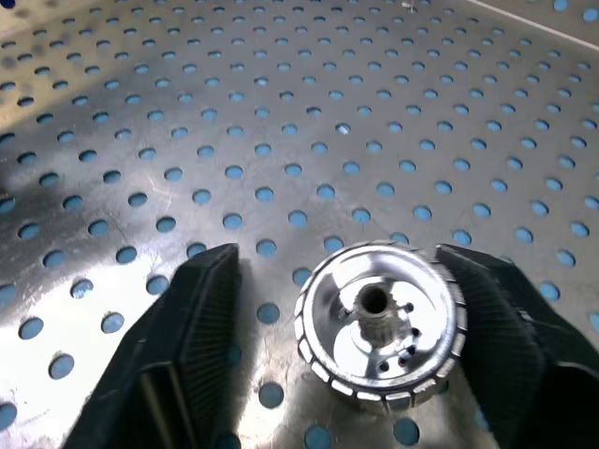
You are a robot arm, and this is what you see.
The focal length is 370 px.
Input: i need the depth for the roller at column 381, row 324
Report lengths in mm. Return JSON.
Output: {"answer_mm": 83}
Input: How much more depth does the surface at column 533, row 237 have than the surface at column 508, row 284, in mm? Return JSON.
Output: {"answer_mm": 40}
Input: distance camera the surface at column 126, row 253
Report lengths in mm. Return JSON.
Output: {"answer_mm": 109}
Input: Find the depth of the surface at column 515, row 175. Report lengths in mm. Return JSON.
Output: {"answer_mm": 131}
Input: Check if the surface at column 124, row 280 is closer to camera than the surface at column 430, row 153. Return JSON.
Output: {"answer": true}
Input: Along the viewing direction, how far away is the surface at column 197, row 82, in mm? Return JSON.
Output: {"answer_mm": 154}
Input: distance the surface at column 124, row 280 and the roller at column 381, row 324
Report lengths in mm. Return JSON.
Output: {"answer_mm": 72}
